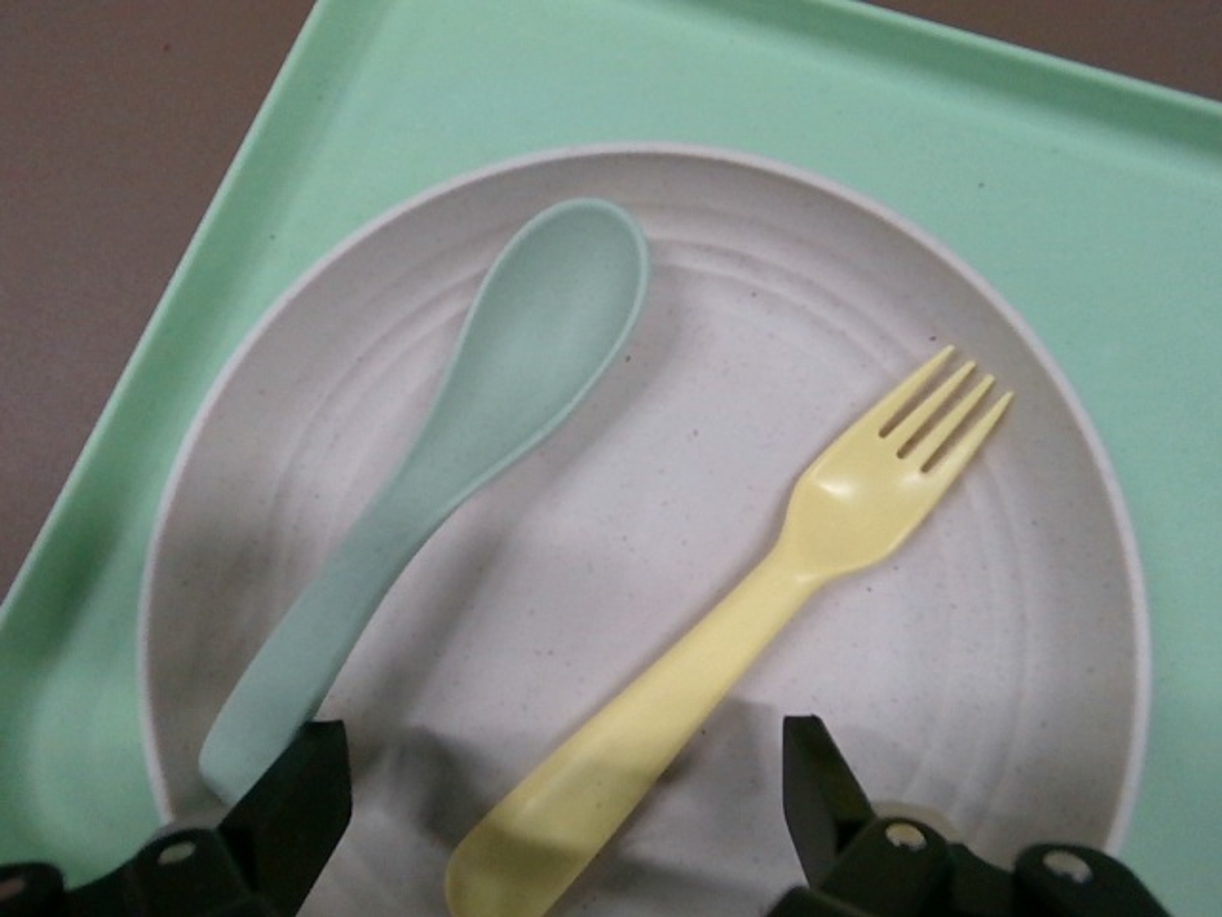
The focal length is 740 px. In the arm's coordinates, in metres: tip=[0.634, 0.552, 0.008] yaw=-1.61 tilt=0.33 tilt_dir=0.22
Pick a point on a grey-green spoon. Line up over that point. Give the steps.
Grey-green spoon: at (449, 469)
Where the gripper would land: (567, 730)
Offset right in the picture: about -0.023 m
Offset up in the picture: about 0.056 m
Picture right, in the arm's axes = (cos(yaw), sin(yaw)) = (cos(-1.61), sin(-1.61)) = (-0.039, -0.999)
Picture up, in the arm's axes = (-sin(yaw), cos(yaw)) = (0.999, -0.039)
Move = offset right * picture right + offset up * picture up = -0.023 * (-0.039, -0.999) + 0.056 * (0.999, -0.039) = (0.057, 0.021) m
New position = tip + move = (0.634, 0.552) + (0.057, 0.021) = (0.691, 0.573) m
Distance to move = sqrt(0.057^2 + 0.021^2) = 0.061 m
Lined up already (within 0.02 m)? 0.061 >= 0.02, so no
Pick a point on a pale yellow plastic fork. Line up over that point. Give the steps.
Pale yellow plastic fork: at (737, 642)
Where the gripper would land: (567, 730)
Offset right in the picture: about 0.037 m
Offset up in the picture: about 0.018 m
Picture right, in the arm's axes = (cos(yaw), sin(yaw)) = (cos(-1.61), sin(-1.61)) = (-0.039, -0.999)
Picture up, in the arm's axes = (-sin(yaw), cos(yaw)) = (0.999, -0.039)
Move = offset right * picture right + offset up * picture up = 0.037 * (-0.039, -0.999) + 0.018 * (0.999, -0.039) = (0.017, -0.038) m
New position = tip + move = (0.634, 0.552) + (0.017, -0.038) = (0.651, 0.514) m
Distance to move = sqrt(0.017^2 + (-0.038)^2) = 0.042 m
Lined up already (within 0.02 m)? 0.042 >= 0.02, so no
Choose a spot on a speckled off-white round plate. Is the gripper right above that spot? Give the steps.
Speckled off-white round plate: at (993, 631)
Where the gripper would land: (567, 730)
Offset right in the picture: about 0.093 m
Offset up in the picture: about 0.020 m
Picture right, in the arm's axes = (cos(yaw), sin(yaw)) = (cos(-1.61), sin(-1.61)) = (-0.039, -0.999)
Picture up, in the arm's axes = (-sin(yaw), cos(yaw)) = (0.999, -0.039)
Move = offset right * picture right + offset up * picture up = 0.093 * (-0.039, -0.999) + 0.020 * (0.999, -0.039) = (0.016, -0.094) m
New position = tip + move = (0.634, 0.552) + (0.016, -0.094) = (0.650, 0.458) m
Distance to move = sqrt(0.016^2 + (-0.094)^2) = 0.095 m
Lined up (within 0.02 m)? 0.095 >= 0.02, so no
